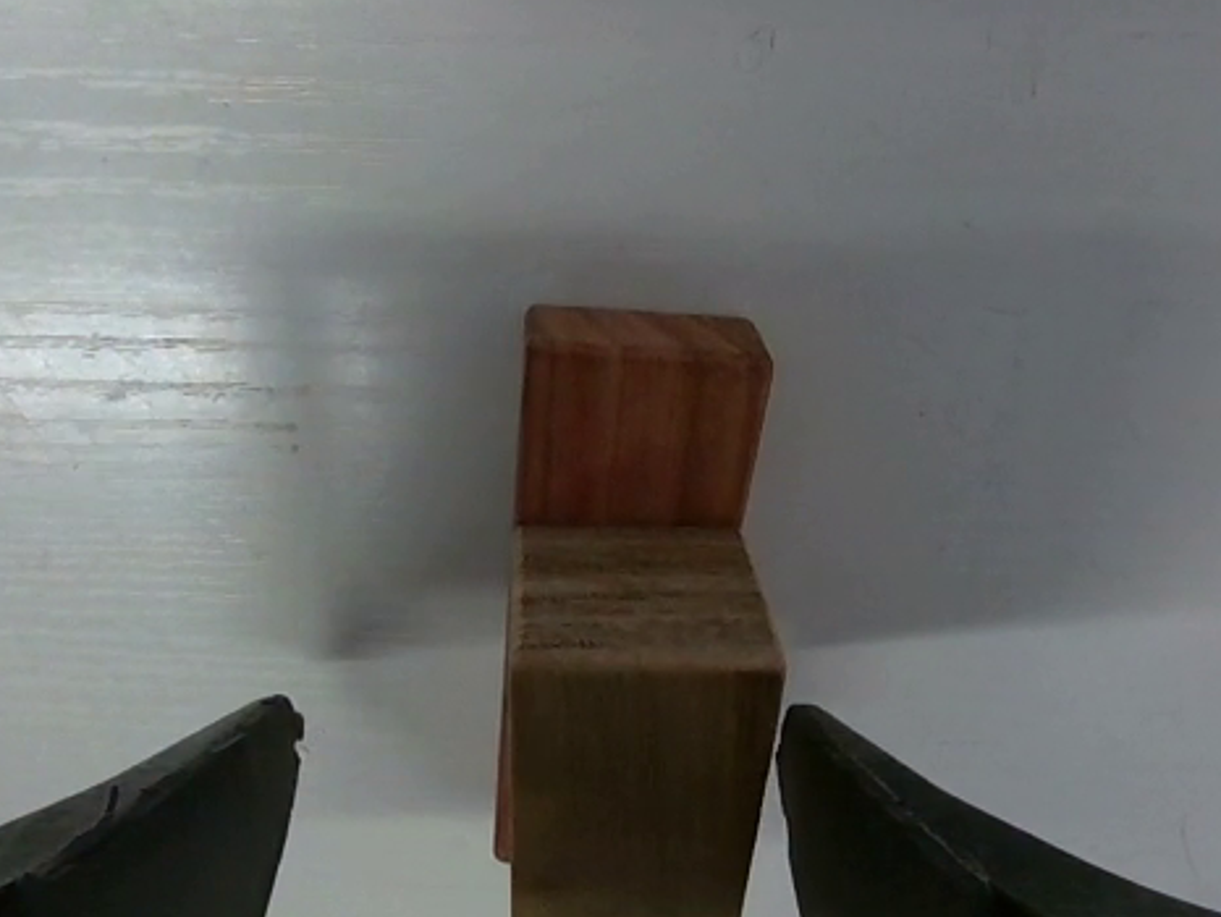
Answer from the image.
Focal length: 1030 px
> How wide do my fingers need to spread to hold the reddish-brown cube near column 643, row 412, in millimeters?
Approx. 29 millimeters.
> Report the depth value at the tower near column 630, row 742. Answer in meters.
Approx. 0.115 meters.
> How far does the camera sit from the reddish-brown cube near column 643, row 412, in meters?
Approx. 0.124 meters.
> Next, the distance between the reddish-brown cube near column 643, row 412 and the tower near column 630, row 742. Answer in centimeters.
Approx. 4.0 centimeters.
